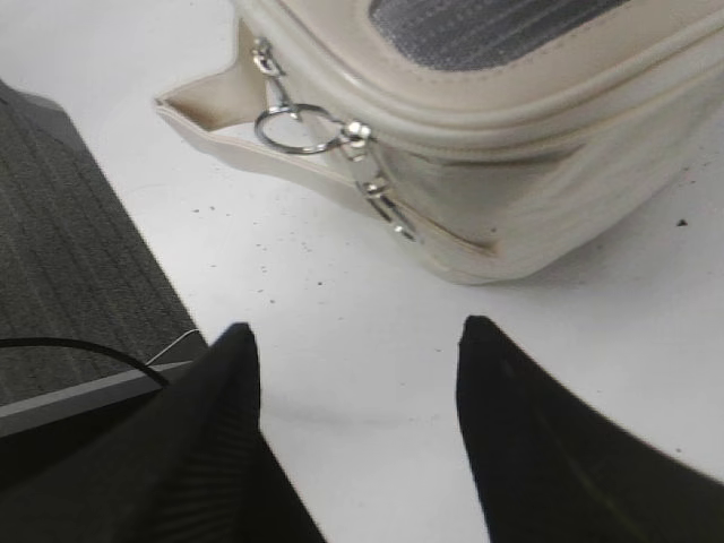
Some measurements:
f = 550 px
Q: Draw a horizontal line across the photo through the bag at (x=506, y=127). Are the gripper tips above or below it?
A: below
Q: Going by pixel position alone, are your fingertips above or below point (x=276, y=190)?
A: below
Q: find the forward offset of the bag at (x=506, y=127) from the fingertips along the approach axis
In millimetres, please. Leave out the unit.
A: 18
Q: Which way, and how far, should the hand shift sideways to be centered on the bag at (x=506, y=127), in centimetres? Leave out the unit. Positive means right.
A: 3.2
